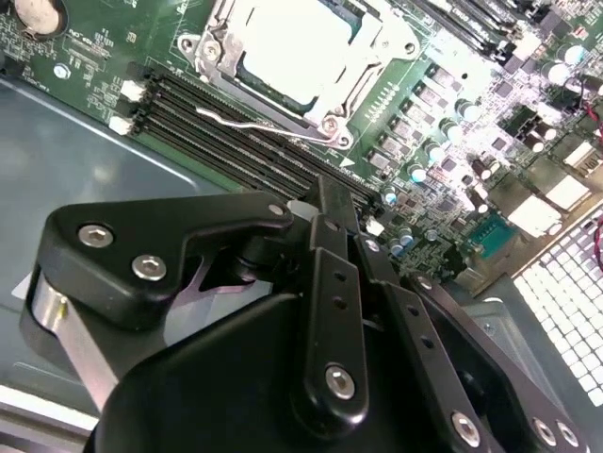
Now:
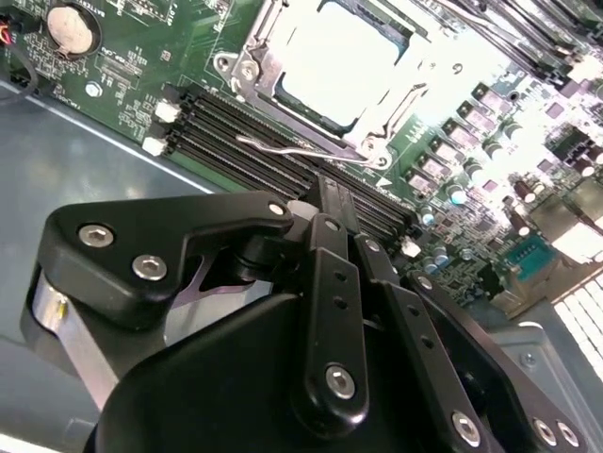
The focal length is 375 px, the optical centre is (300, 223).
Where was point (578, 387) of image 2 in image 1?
[533, 352]
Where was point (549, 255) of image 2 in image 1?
[509, 233]
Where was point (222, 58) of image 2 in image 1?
[186, 39]
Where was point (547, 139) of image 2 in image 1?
[500, 117]
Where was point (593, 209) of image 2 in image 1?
[546, 185]
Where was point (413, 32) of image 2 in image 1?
[365, 12]
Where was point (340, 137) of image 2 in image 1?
[302, 116]
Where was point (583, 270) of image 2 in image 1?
[539, 243]
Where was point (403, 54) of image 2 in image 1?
[357, 33]
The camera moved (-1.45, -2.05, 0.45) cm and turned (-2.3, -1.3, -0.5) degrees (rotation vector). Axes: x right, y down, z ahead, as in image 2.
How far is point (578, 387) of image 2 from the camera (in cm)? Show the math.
Match in image 1: (533, 352)
Lens distortion: small
Without the rotation = (533, 352) rotated by (2.3, 1.3, 0.5) degrees = (541, 339)
Disparity in y = 339 − 387 = -48 px
Pixels from centre = 339 − 223 = 116 px
Depth = (focal length × move down − pixels from centre × move ahead) ÷ disparity = (375 × (-2.05) − 116 × 0.45) ÷ (-48) = (-768.75 − 52.2) ÷ (-48) = -820.95 ÷ (-48) = 17.1 cm
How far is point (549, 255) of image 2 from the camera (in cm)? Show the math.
Match in image 1: (509, 233)
Lens distortion: small
Without the rotation = (509, 233) rotated by (2.3, 1.3, 0.5) degrees = (520, 220)
Disparity in y = 220 − 255 = -35 px
Pixels from centre = 220 − 223 = -3 px
Depth = (focal length × move down − pixels from centre × move ahead) ÷ disparity = (375 × (-2.05) − (-3) × 0.45) ÷ (-35) = (-768.75 − (-1.35)) ÷ (-35) = -767.4 ÷ (-35) = 21.9 cm
